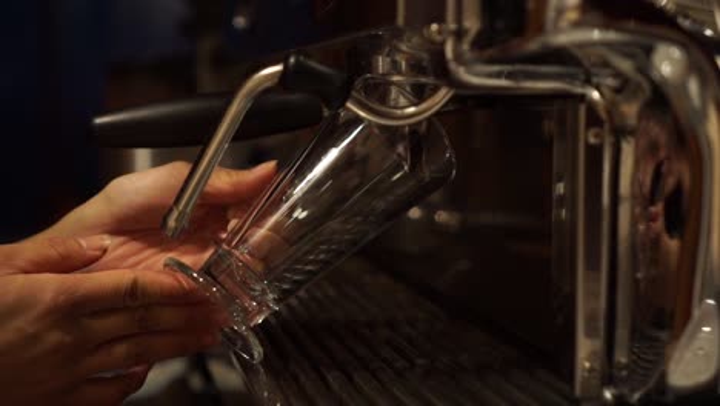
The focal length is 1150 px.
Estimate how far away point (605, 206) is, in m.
0.49
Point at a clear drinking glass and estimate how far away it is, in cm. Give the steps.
Location: (320, 216)
Edges: (219, 302), (434, 120)
Size in the image = sqrt((434 - 219)^2 + (302 - 120)^2) = 282 px
Physical size: about 13.9 cm
Depth = focal length * physical size / size in the image = 1150 * 13.9 / 282 = 56.7 cm
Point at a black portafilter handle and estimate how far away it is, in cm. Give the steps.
Location: (213, 109)
Edges: (96, 140), (351, 85)
Size in the image = sqrt((351 - 96)^2 + (140 - 85)^2) = 261 px
Physical size: about 13.1 cm
Depth = focal length * physical size / size in the image = 1150 * 13.1 / 261 = 57.7 cm
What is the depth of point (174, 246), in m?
0.70
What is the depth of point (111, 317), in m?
0.58
